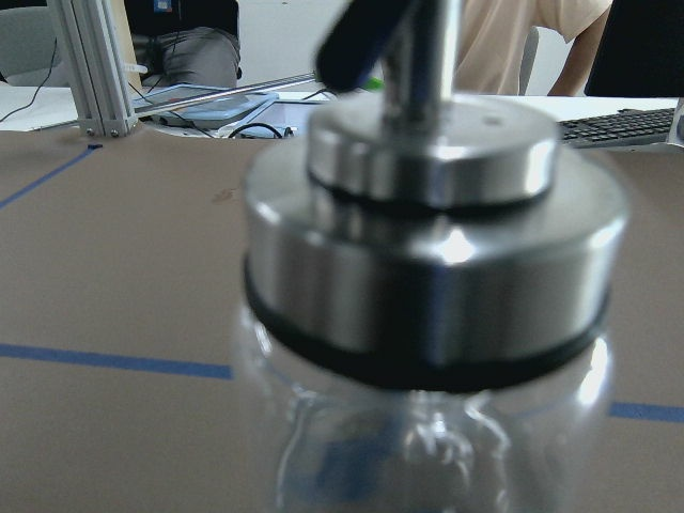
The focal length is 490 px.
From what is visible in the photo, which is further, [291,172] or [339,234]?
[291,172]

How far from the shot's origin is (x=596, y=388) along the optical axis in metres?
0.264

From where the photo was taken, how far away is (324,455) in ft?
0.744

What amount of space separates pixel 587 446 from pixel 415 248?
12.6cm

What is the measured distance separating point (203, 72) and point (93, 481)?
4.510ft

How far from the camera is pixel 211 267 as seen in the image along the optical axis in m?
0.372

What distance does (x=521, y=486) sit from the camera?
0.705 ft

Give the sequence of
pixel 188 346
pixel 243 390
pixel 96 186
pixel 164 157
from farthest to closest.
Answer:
1. pixel 164 157
2. pixel 96 186
3. pixel 188 346
4. pixel 243 390

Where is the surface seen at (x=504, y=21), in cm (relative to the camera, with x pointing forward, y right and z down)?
(125.3, 41.0, -59.2)

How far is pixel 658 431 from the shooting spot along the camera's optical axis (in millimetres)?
240

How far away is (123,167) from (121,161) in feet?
0.057

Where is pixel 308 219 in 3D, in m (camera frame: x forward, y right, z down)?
(0.292, -0.021, -0.021)

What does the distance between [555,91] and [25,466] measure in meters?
1.397

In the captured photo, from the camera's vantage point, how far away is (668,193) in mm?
475

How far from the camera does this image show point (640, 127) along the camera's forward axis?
90.1 cm

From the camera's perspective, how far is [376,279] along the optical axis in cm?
26.2

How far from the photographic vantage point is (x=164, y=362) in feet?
0.937

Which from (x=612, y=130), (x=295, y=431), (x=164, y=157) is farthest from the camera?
(x=612, y=130)

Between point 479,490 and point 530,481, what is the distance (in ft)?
0.082

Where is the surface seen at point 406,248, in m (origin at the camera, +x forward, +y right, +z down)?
(0.267, 0.034, -0.003)

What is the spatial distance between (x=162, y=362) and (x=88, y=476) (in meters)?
0.074

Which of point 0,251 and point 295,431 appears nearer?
point 295,431

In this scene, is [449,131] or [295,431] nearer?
[295,431]
